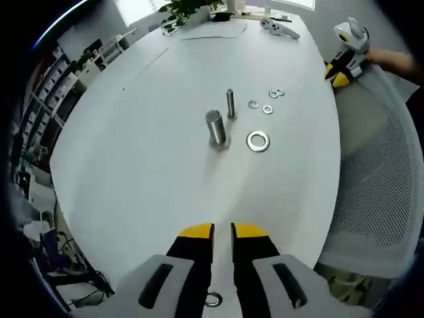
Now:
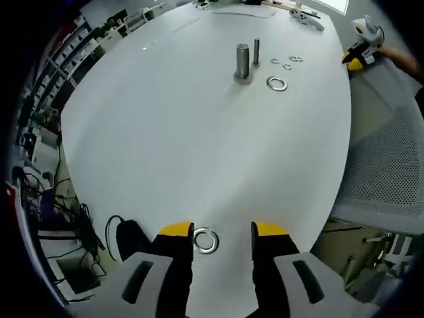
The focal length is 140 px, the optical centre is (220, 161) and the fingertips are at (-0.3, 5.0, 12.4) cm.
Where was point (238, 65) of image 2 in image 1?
[213, 136]
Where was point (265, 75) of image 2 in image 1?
[244, 132]
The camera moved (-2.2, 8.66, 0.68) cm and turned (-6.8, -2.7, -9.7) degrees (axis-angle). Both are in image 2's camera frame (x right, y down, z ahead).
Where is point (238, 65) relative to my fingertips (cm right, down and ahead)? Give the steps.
In image 1: (213, 136)
Lens distortion: too large to triangulate
Depth ≈ 17.5 cm
Right of the camera ≈ 2.8 cm
Down from the camera ≈ -14.4 cm
From the fingertips = (right, down, depth) - fingertips = (2.8, -14.4, 17.5) - (-0.3, 5.0, 12.4) = (3.1, -19.4, 5.1) cm
Between the fingers? no
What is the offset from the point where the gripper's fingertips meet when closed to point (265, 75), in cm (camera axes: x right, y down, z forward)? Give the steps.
In image 1: (244, 132)
Lens distortion: too large to triangulate
Depth ≈ 20.7 cm
Right of the camera ≈ 8.1 cm
Down from the camera ≈ -15.2 cm
From the fingertips = (right, down, depth) - fingertips = (8.1, -15.2, 20.7) - (-0.3, 5.0, 12.4) = (8.4, -20.2, 8.3) cm
Between the fingers? no
